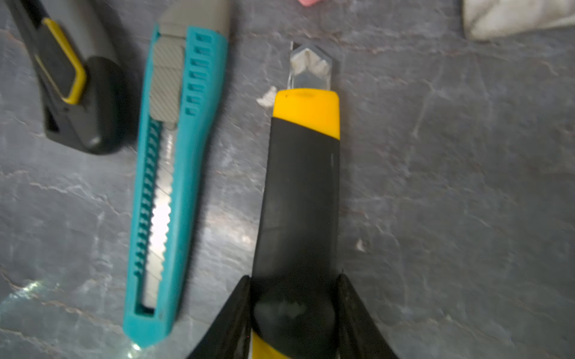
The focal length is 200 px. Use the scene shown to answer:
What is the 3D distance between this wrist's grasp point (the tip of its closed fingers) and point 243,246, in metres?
0.031

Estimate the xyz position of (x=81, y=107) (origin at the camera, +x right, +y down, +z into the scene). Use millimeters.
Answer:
(-88, -26, 85)

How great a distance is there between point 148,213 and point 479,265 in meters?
0.154

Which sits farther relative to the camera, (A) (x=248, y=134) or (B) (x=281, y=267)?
(A) (x=248, y=134)

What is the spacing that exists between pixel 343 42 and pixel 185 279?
135mm

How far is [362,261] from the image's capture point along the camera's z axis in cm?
9.6

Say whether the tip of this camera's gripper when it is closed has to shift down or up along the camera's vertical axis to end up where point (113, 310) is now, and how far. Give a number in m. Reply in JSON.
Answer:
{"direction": "down", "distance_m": 0.018}

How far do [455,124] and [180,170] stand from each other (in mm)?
126

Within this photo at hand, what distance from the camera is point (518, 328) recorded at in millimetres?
91

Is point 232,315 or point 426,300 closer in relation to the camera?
point 232,315

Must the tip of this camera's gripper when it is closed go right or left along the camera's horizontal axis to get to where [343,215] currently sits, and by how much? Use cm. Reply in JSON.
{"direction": "right", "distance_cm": 2.4}

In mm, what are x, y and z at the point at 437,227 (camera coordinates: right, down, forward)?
(67, 23, 93)

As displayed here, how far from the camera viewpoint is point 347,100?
0.314 feet

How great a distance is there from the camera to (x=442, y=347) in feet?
0.308

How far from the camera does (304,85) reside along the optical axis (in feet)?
0.294

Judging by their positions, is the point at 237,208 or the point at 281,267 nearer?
the point at 281,267

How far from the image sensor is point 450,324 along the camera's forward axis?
0.307 ft

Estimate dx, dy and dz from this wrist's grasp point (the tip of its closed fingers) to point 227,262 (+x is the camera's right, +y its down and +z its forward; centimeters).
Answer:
(-3.3, -0.9, 0.7)

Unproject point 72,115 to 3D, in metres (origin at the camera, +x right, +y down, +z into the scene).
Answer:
(-0.092, -0.023, 0.085)

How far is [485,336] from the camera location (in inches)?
3.64

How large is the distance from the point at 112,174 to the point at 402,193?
0.148 m

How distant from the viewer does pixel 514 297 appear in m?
0.091

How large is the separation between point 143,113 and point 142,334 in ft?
0.321

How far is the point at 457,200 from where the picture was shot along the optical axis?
9.2 centimetres

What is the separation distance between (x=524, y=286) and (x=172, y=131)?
0.172 m
